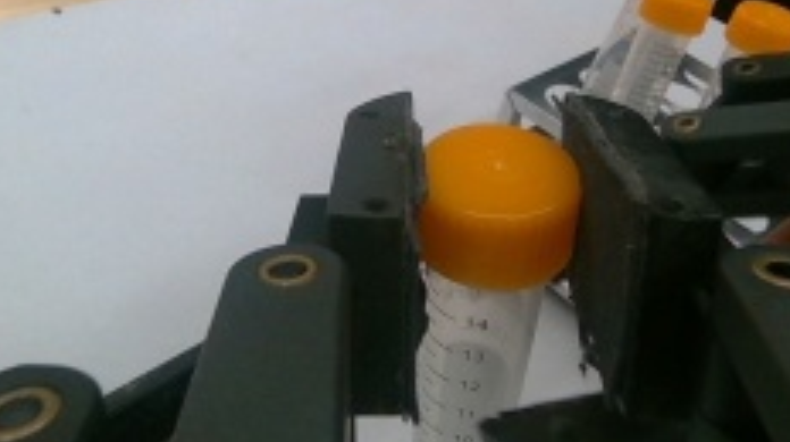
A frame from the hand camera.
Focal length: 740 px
Check whether the width of the orange cap is under 1.4 in. (yes/no)

Yes.

